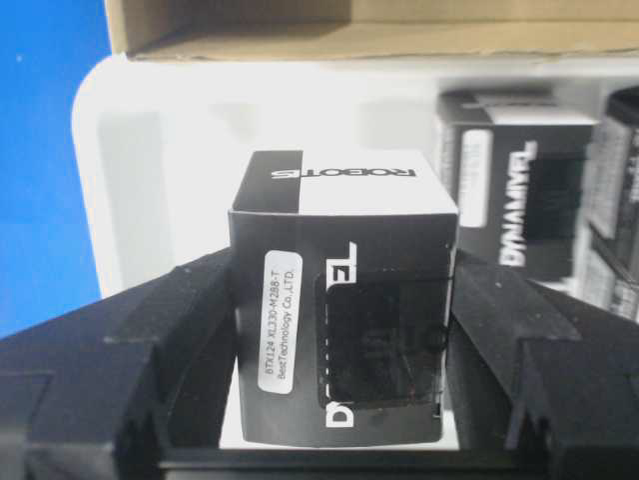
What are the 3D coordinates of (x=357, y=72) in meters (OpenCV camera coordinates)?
(0.015, -0.062, 0.228)

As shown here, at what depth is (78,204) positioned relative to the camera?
0.30 m

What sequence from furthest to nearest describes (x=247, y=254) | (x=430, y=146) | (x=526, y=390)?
(x=430, y=146) → (x=247, y=254) → (x=526, y=390)

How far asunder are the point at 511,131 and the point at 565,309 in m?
0.12

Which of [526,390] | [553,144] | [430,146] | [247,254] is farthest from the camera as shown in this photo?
[430,146]

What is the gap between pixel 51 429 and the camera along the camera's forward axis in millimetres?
79

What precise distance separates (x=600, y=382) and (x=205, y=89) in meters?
0.21

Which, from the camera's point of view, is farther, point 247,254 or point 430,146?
point 430,146

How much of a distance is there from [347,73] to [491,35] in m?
0.05

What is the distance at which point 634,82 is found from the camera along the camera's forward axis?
24.7 cm

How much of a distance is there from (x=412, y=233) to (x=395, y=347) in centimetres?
2.4

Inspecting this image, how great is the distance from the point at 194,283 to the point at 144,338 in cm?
2.7

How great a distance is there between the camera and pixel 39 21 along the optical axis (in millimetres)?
266

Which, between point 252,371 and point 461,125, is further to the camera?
point 461,125

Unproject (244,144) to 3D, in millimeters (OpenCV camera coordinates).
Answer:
(-30, -44, 275)

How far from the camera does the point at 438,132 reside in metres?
0.25

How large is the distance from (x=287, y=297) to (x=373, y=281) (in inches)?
0.67

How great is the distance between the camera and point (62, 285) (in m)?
0.32

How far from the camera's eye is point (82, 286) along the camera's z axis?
1.037ft

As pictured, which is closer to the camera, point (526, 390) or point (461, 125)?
point (526, 390)

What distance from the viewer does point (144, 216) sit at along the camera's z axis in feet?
0.93

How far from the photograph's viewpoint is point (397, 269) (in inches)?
4.78

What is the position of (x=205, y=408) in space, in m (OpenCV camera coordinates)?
(-0.022, 0.031, 0.127)
